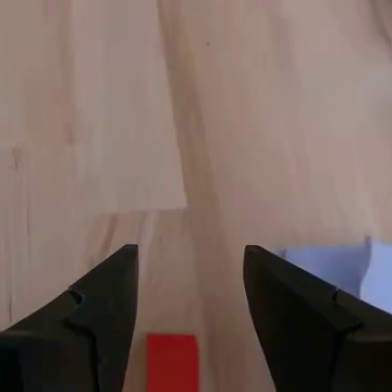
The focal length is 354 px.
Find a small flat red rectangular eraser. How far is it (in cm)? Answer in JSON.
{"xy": [172, 363], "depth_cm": 13.3}
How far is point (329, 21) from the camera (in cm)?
20.3
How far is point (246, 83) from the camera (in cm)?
18.1
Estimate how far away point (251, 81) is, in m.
0.181
